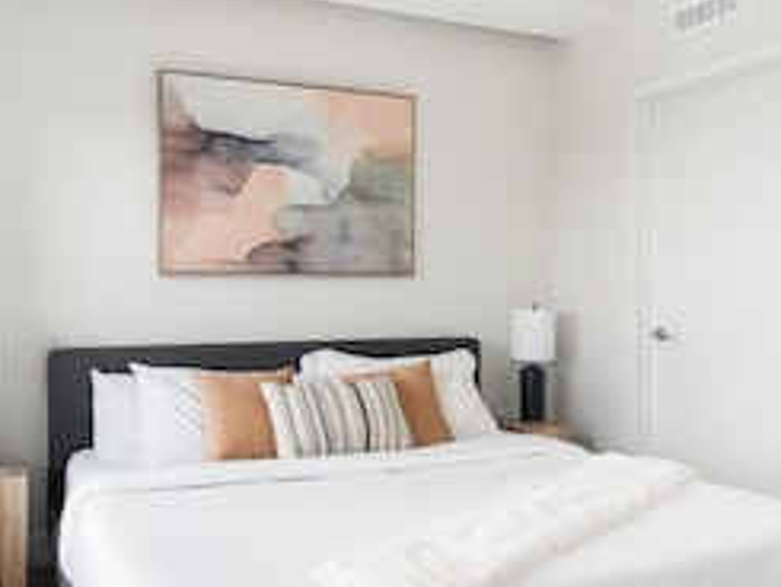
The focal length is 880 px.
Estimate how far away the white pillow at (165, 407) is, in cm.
330.9
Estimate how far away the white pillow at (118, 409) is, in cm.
343.0
